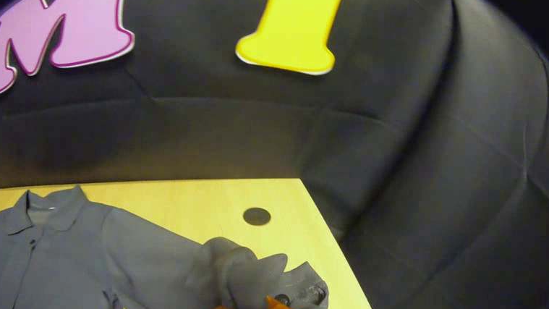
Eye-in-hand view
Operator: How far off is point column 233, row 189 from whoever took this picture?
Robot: 58.9 centimetres
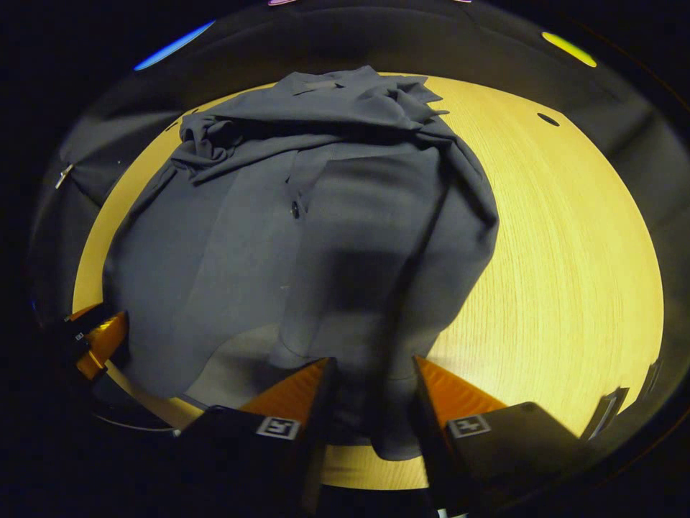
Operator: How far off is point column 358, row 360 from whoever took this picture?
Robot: 13.1 centimetres
